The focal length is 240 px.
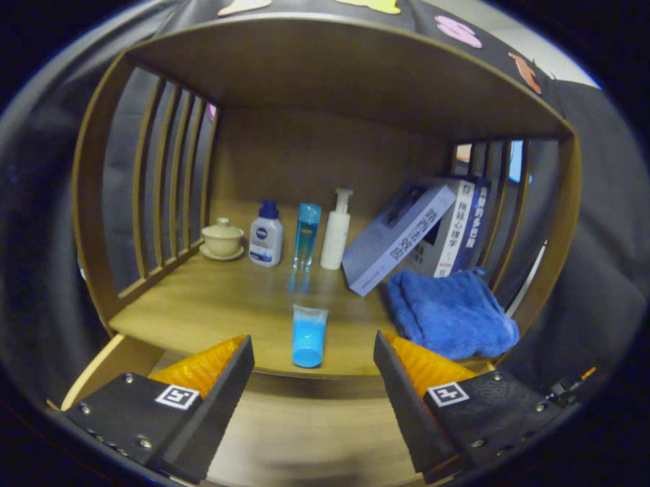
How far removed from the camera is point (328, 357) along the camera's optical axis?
232 millimetres

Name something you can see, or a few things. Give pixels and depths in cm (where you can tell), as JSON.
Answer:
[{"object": "open drawer", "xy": [304, 435]}, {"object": "countertop", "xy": [209, 309], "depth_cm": 27.3}, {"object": "blue tube", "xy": [309, 335], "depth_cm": 21.7}]

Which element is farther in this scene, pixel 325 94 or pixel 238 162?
pixel 238 162

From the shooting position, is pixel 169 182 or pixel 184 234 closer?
pixel 169 182

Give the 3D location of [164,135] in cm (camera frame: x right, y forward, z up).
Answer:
(-22.2, 24.1, 17.6)

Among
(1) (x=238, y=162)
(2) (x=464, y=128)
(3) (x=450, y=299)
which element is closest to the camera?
(3) (x=450, y=299)

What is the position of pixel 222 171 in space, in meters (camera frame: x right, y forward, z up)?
(-0.218, 0.453, 0.180)

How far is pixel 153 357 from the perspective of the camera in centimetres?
24.5

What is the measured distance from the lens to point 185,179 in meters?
0.352

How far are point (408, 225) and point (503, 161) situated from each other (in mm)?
227

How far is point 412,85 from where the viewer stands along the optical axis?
0.225 meters

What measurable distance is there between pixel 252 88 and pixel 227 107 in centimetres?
13.6

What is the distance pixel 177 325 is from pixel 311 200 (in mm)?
369

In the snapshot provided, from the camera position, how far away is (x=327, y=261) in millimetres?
472

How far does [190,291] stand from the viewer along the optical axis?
0.990 feet

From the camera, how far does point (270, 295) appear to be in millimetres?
339

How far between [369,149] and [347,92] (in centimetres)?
17.5

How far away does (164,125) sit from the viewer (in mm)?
233
